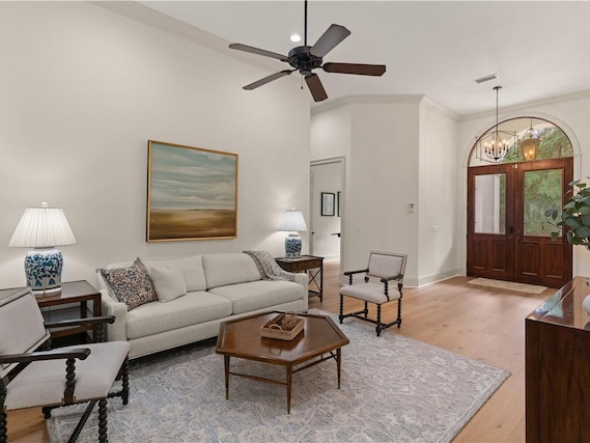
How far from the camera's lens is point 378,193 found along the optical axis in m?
6.14

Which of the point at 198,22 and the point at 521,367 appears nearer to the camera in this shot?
the point at 521,367

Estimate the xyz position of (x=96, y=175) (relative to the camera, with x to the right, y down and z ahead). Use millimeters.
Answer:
(-1993, -461, 3447)

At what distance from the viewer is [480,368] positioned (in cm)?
287

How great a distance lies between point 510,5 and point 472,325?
139 inches

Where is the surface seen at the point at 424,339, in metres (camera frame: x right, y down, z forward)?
(1.41, 1.28, 3.56)

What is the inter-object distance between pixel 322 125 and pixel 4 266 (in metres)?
5.32

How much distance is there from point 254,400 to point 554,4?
4.61 meters

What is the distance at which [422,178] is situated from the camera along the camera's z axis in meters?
6.08

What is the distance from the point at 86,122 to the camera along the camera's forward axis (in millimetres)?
3373

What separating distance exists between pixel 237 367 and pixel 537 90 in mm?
6350

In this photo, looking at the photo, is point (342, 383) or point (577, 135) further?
point (577, 135)

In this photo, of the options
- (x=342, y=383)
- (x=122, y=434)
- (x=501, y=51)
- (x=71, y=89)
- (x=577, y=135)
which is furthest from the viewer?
(x=577, y=135)

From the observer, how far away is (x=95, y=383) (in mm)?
1892

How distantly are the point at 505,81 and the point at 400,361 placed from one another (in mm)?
4739

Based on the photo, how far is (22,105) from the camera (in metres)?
3.03

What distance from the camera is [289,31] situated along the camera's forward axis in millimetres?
3911

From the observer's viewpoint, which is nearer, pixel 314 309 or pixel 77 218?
pixel 77 218

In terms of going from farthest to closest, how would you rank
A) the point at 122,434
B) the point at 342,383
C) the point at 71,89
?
the point at 71,89
the point at 342,383
the point at 122,434

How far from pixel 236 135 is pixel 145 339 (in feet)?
9.07

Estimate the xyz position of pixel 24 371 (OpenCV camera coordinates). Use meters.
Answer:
(-1.55, 0.86, 1.97)

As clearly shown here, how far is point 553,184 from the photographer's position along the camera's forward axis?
5.96 metres

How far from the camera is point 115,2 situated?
3449 millimetres
